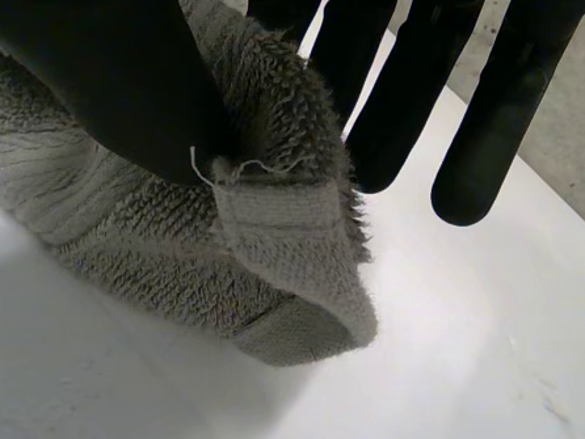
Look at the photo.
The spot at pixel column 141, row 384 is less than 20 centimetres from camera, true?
Yes.
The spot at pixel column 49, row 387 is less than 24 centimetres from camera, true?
Yes.
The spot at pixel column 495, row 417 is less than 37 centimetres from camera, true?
Yes.
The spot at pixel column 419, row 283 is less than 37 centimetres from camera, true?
Yes.
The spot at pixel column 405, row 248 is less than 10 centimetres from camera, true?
No.
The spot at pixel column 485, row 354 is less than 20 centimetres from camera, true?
No.
